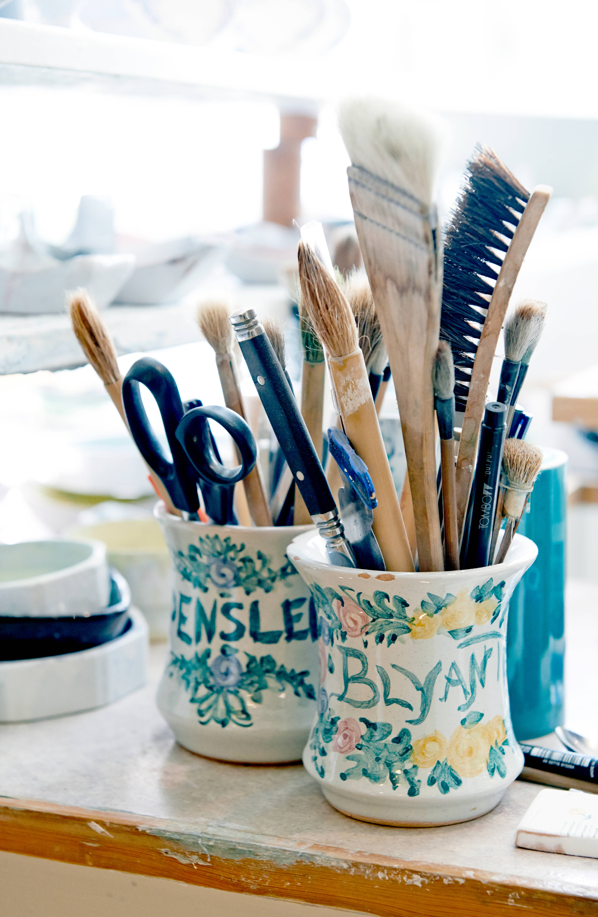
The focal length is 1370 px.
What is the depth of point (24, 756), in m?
0.711
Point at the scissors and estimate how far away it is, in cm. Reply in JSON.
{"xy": [186, 443], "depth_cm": 64.8}
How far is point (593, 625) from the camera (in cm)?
90.8
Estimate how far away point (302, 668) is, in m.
0.690
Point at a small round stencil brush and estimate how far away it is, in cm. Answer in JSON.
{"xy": [351, 392], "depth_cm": 57.7}
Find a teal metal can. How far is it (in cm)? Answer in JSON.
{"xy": [539, 611], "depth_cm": 71.0}
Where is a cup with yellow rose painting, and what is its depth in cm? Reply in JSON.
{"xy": [411, 689], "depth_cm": 60.4}
